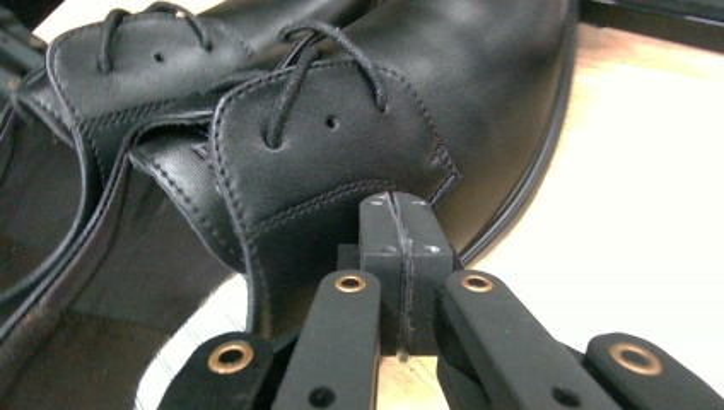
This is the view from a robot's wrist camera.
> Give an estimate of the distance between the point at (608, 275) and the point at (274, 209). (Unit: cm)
12.8
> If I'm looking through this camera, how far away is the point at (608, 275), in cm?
13.9
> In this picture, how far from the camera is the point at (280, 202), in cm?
8.9
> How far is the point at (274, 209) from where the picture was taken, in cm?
8.9
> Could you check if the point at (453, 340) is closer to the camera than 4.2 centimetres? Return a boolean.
False
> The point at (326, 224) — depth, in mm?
96
